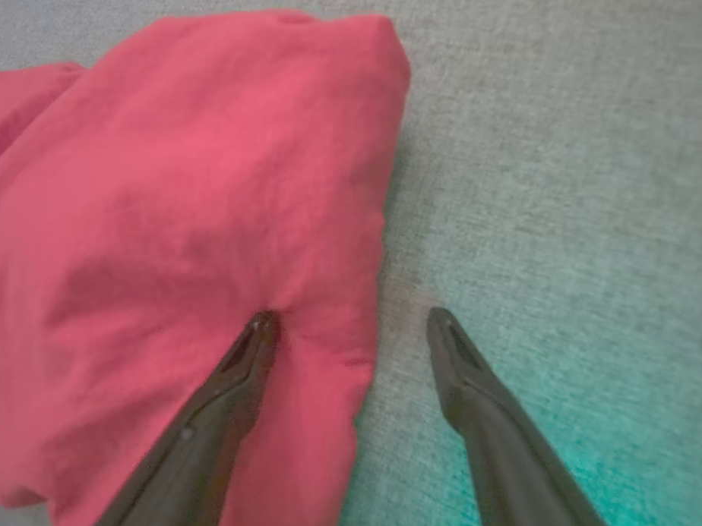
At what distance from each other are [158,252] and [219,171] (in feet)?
0.079

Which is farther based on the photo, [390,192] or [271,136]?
[390,192]

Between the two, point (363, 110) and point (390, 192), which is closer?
point (363, 110)

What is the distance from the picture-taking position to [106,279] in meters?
0.089

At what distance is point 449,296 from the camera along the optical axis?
0.322 feet

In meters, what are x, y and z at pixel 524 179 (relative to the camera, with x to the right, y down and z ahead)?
(0.045, -0.022, 0.100)

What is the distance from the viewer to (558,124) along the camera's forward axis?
0.101m

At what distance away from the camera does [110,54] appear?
0.113 metres

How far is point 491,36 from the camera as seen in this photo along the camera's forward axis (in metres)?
0.114

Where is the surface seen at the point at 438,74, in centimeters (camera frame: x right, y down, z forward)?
(2.6, -5.6, 11.6)

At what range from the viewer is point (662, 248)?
3.41 inches

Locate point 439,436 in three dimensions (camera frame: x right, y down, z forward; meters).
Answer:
(0.022, 0.044, 0.091)

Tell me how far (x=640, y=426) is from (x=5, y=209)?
7.09 inches

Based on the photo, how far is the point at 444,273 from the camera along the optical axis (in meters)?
0.100

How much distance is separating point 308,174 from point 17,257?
84mm

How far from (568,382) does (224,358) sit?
0.080 meters

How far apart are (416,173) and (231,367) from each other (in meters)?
0.072

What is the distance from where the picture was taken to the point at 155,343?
0.305ft

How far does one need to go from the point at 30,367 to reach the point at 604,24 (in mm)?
185

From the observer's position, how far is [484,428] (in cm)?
7.1
